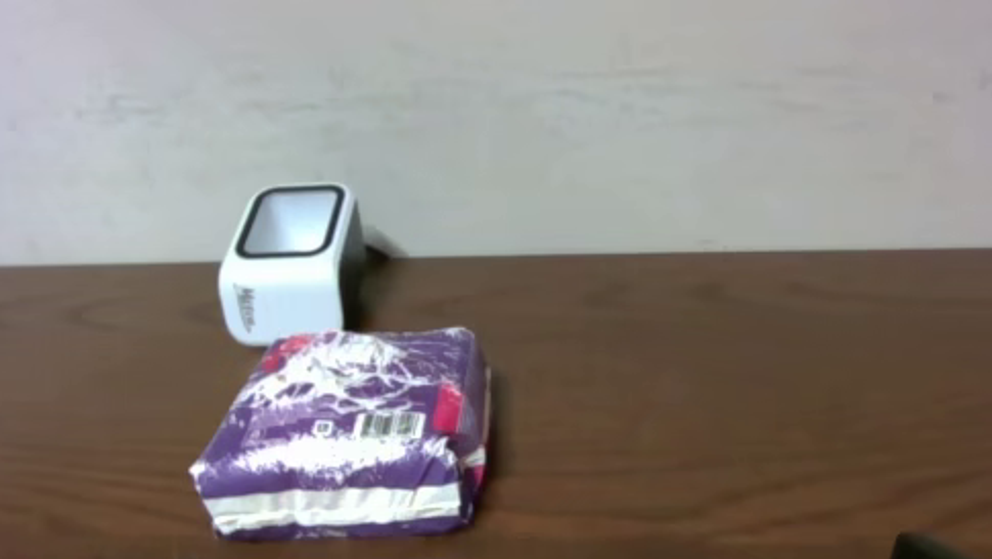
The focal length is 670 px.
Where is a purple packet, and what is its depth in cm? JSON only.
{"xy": [342, 457], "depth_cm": 30.0}
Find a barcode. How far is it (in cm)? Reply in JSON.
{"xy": [379, 426], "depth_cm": 30.9}
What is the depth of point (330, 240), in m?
0.484
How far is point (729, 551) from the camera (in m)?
0.310
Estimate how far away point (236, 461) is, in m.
0.300
